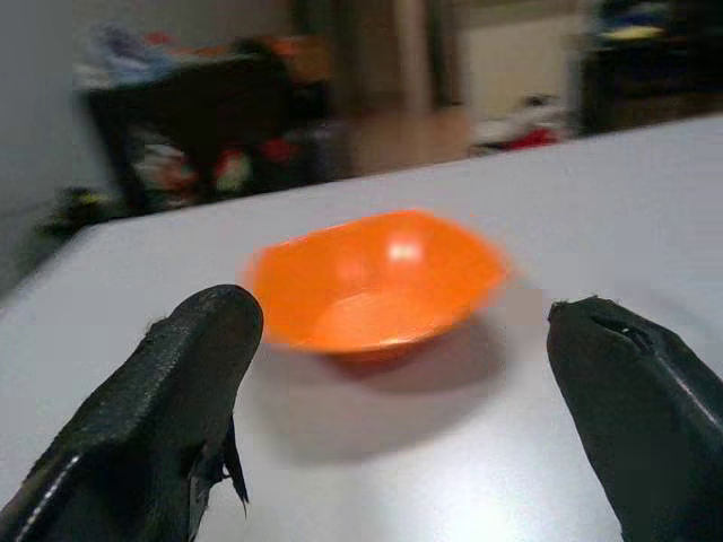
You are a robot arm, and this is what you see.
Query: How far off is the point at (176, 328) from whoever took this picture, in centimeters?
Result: Roughly 7 cm from the viewpoint.
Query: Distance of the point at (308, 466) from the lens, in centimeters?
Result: Estimated at 26 cm.
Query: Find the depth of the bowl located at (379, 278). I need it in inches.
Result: Around 16 in.
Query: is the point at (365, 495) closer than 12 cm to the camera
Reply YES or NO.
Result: NO
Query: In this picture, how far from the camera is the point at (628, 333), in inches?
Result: Estimated at 3 in.
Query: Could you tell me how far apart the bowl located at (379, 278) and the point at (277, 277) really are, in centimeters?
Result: Best guess: 9 cm.
